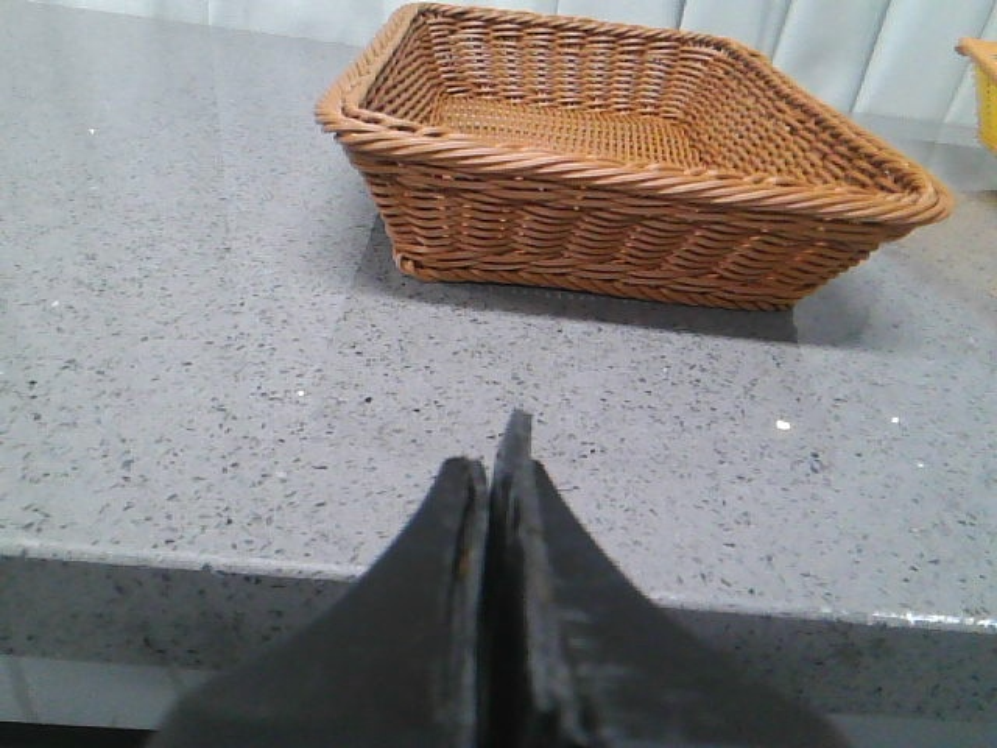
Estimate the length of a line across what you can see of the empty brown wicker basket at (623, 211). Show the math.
Physical size ~ 22.8 cm
Edges: (327, 132), (946, 188)
Size in the image = sqrt((946 - 327)**2 + (188 - 132)**2) = 622 px
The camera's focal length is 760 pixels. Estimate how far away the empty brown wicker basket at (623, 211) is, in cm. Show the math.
Depth = focal length * physical size / size in the image = 760 * 22.8 / 622 = 27.9 cm
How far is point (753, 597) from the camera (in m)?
0.19
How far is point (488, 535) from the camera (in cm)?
10.3
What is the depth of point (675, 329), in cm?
30.6
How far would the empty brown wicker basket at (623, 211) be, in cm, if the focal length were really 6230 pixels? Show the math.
Depth = focal length * physical size / size in the image = 6230 * 22.8 / 622 = 228.4 cm
